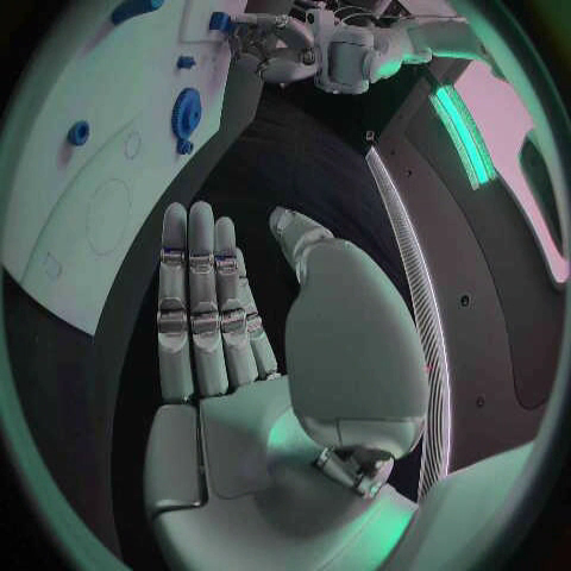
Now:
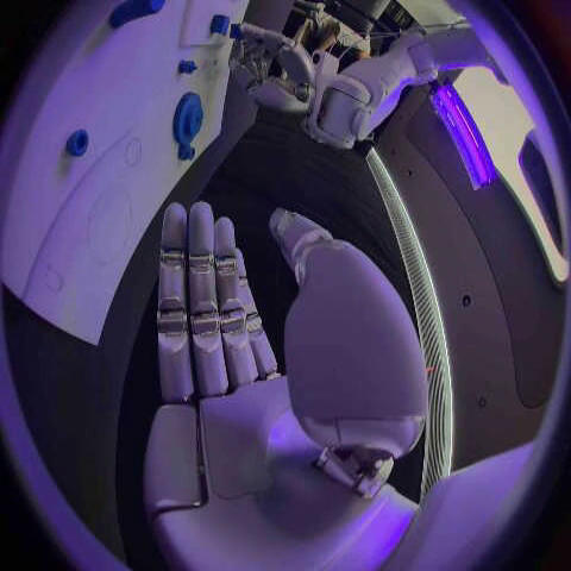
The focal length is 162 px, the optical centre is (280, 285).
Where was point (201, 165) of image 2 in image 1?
[200, 161]
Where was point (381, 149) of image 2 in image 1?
[381, 149]
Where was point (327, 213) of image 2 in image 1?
[326, 212]
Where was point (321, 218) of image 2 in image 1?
[322, 217]
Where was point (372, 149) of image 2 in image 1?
[372, 149]
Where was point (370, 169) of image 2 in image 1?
[370, 169]
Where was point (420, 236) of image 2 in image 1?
[419, 236]
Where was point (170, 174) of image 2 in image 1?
[169, 167]
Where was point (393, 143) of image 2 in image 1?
[393, 143]
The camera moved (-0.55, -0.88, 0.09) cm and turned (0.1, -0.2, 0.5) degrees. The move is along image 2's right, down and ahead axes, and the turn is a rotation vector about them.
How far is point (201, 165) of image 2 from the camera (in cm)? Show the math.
Match in image 1: (200, 161)
Lens distortion: too large to triangulate
Estimated depth ≈ 29.1 cm
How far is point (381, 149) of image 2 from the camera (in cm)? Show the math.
Match in image 1: (381, 149)
Lens distortion: too large to triangulate
Estimated depth ≈ 198.3 cm
